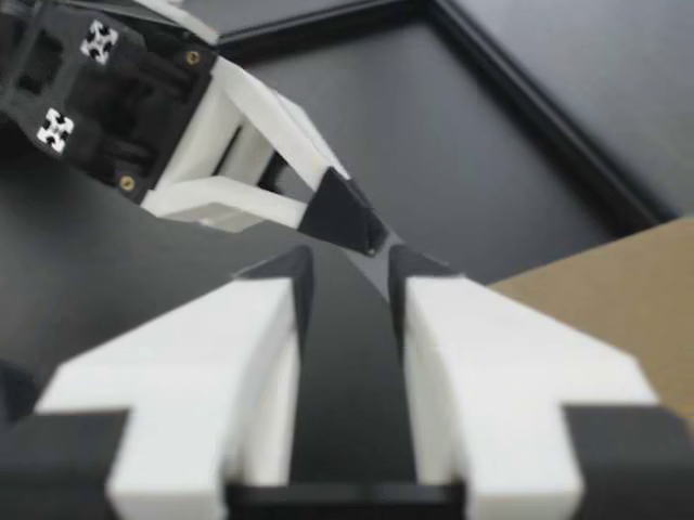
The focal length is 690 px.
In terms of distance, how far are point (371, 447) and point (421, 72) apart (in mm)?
376

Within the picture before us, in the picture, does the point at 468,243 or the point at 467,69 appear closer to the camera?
the point at 468,243

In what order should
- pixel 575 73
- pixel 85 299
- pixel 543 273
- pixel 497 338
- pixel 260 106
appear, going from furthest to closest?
1. pixel 575 73
2. pixel 85 299
3. pixel 543 273
4. pixel 260 106
5. pixel 497 338

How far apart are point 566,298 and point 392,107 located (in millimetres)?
318

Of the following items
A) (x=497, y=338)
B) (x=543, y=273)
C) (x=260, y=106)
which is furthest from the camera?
(x=543, y=273)

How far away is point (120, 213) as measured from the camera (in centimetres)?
51.7

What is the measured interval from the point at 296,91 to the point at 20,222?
25.6 cm

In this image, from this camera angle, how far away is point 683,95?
0.597m

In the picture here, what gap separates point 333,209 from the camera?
223 millimetres

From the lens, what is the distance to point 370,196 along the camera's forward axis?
0.523 meters

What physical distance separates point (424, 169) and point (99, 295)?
259 mm

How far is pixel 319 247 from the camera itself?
491mm

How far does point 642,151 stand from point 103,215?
42.1 centimetres

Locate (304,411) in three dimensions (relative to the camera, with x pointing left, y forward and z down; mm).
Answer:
(23, 408, 83)

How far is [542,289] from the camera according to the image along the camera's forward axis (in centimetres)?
33.2

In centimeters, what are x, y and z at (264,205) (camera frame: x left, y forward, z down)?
(2.7, 23.6, -2.2)

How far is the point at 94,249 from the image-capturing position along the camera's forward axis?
0.492 m

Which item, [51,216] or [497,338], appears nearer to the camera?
[497,338]

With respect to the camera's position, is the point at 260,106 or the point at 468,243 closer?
the point at 260,106

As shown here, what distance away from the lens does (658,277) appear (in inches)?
13.03

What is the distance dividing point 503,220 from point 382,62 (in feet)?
0.742

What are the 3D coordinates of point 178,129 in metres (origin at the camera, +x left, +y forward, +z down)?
(0.059, 0.248, -0.051)

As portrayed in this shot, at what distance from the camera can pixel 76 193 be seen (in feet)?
1.748
